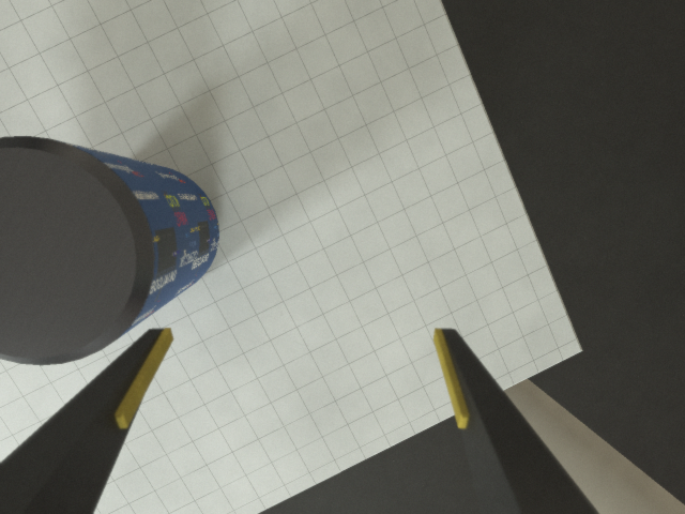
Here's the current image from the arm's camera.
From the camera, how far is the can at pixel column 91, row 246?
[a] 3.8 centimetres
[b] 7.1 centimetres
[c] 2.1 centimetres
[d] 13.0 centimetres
[d] 13.0 centimetres
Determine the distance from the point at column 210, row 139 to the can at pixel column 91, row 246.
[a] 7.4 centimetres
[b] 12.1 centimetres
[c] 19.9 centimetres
[b] 12.1 centimetres
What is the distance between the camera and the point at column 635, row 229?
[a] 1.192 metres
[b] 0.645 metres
[a] 1.192 metres
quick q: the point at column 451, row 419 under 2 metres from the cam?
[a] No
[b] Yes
[b] Yes
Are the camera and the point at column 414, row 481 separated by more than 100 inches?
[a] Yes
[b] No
[b] No
